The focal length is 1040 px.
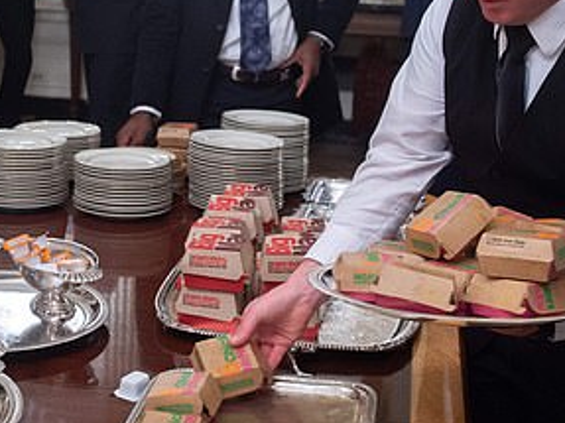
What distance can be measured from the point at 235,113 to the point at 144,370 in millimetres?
1288

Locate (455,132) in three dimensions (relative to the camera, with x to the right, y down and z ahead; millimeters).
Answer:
(280, -130, 1739)

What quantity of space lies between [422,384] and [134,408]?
398 millimetres

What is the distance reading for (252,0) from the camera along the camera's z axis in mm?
3003

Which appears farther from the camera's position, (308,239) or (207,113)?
(207,113)

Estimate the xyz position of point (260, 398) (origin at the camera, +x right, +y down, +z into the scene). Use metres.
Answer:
(-0.03, 0.22, 1.28)

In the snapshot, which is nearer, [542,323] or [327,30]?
[542,323]

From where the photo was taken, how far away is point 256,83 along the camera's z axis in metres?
3.03

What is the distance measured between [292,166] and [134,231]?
1.71 ft

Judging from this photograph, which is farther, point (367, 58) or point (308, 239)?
point (367, 58)

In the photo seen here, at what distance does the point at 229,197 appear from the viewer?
1769mm

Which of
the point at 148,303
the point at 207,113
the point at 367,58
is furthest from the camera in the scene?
the point at 367,58

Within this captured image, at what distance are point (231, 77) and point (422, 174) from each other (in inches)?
52.7

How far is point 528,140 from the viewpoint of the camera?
5.34ft

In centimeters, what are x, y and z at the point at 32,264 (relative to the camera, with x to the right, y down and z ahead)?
(-35, 8, 146)

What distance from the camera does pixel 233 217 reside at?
1.59 meters

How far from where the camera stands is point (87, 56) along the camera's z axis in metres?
4.88

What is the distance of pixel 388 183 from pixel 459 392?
0.47 m

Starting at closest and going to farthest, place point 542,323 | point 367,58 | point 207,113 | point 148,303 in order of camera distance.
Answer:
point 542,323
point 148,303
point 207,113
point 367,58

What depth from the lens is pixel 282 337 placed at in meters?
1.38

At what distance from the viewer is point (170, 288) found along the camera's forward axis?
63.5 inches

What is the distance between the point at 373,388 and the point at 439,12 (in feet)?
2.40

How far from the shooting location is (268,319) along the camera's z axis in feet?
4.44
